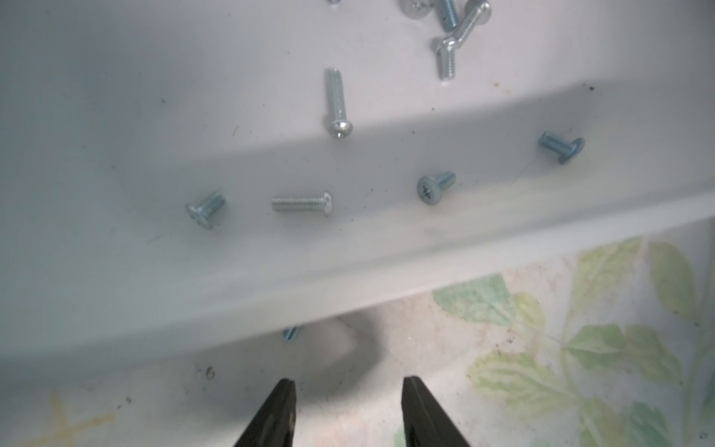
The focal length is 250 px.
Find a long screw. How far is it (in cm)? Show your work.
Location: (284, 203)
Opposite edges: (272, 203), (332, 203)
Apparent size = 332 - 272 = 60 px
Physical size ≈ 2.4 cm
Depth = focal length × physical size / apparent size = 250 × 2.4 / 60 = 10.0 cm
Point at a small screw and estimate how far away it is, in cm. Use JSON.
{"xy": [212, 203], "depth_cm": 9.6}
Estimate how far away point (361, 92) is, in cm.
10.4
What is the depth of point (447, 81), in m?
0.110
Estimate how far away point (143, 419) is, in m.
0.100
